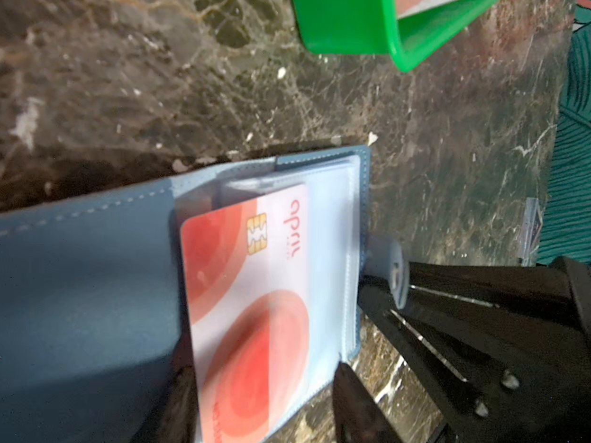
end-effector offset to the credit card at [250, 308] (mm; count right and down and forward as positive): -4, -18, 9
